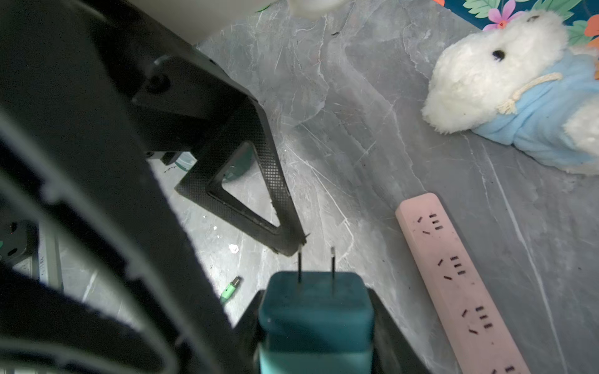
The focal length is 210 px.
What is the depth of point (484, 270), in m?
0.226
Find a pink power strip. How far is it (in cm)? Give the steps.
Pixel: (487, 353)
Endpoints: (434, 304), (481, 279)
Apparent size = sqrt((481 - 434)^2 + (304 - 279)^2) = 53 px
Actual size ≈ 4.8 cm
Distance = focal length * actual size / apparent size = 210 * 4.8 / 53 = 19.0 cm
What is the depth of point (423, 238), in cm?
21.5
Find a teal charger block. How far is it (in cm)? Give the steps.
Pixel: (314, 314)
Endpoints: (260, 322), (373, 322)
Apparent size = 373 - 260 = 113 px
Actual size ≈ 3.8 cm
Distance = focal length * actual size / apparent size = 210 * 3.8 / 113 = 7.1 cm
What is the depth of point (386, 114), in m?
0.315
